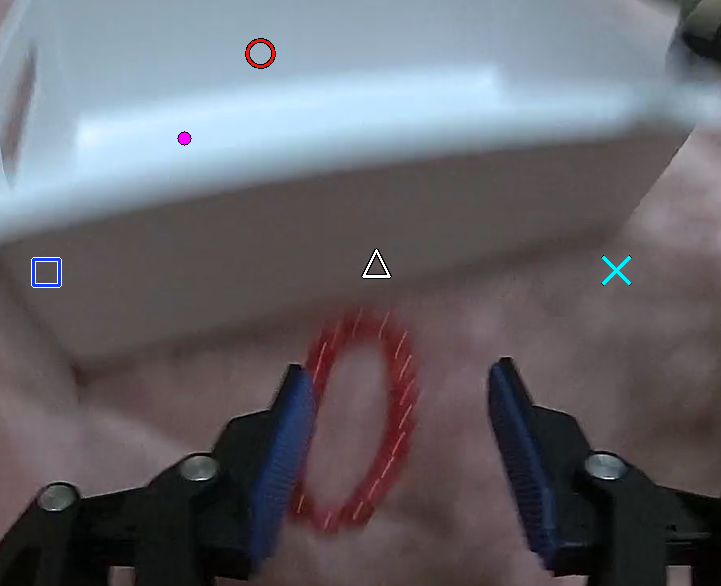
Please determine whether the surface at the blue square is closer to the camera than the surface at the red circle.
Yes.
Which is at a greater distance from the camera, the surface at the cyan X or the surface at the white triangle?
The surface at the cyan X is further away.
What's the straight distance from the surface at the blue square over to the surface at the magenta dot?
I'd say 14.8cm.
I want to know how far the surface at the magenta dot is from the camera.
It's roughly 24.8cm from the lens.
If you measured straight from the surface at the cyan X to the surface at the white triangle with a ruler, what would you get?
They're about 12.5cm apart.
